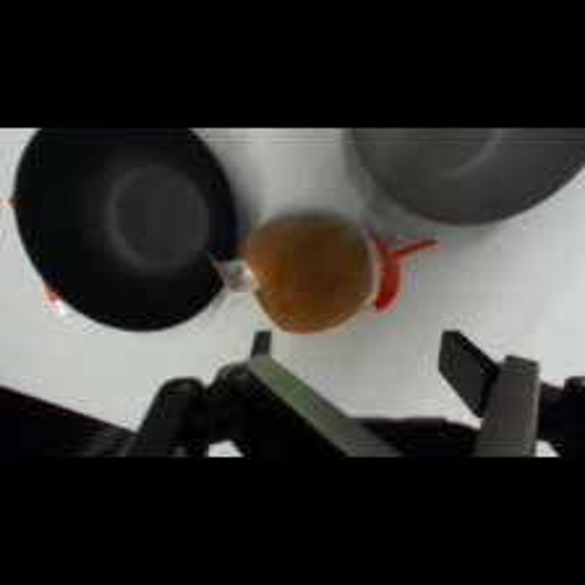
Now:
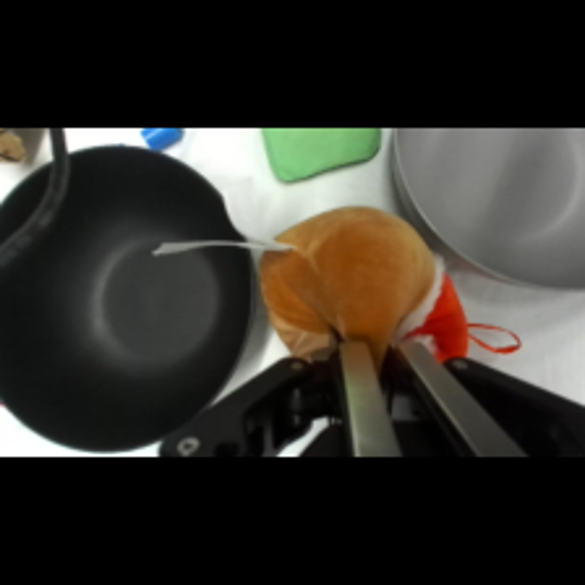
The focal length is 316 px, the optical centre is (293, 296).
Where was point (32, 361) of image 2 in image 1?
[76, 271]
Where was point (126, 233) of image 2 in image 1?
[126, 164]
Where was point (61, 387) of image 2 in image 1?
[101, 289]
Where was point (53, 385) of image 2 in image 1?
[95, 288]
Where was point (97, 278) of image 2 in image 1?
[108, 203]
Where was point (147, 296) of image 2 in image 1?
[152, 218]
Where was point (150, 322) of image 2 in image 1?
[157, 239]
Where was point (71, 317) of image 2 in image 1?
[94, 236]
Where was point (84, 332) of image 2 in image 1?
[107, 248]
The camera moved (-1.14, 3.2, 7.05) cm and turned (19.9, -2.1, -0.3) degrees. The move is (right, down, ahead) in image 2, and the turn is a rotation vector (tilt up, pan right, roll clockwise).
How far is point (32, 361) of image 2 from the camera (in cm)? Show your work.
In image 1: (76, 271)
Lens distortion: small
Corrected for the turn = (76, 271) rotated by (-19.9, 2.1, 0.3) degrees = (86, 381)
Disparity in x = 86 - 32 = 54 px
Pixels from centre = 86 - 293 = -207 px
Depth = (focal length × move right - pixels from centre × move ahead) / disparity = (316 × (-1.14) - (-207) × 7.05) / 54 = (-360.24 - (-1459.35)) / 54 = 1099.11 / 54 = 20.4 cm
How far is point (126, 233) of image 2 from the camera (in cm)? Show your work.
In image 1: (126, 164)
Lens distortion: small
Corrected for the turn = (126, 164) rotated by (-19.9, 2.1, 0.3) degrees = (153, 281)
Disparity in y = 281 - 233 = 48 px
Pixels from centre = 281 - 296 = -15 px
Depth = (focal length × move down - pixels from centre × move ahead) / disparity = (316 × 3.2 - (-15) × 7.05) / 48 = (1011.2 - (-105.75)) / 48 = 1116.95 / 48 = 23.3 cm
